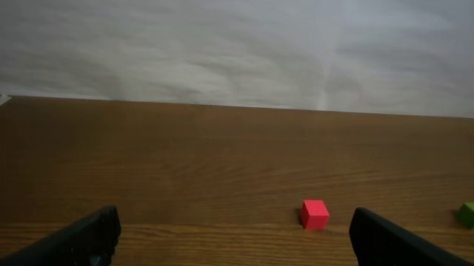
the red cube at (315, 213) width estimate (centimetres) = 3.5
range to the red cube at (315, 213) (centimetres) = 30.3
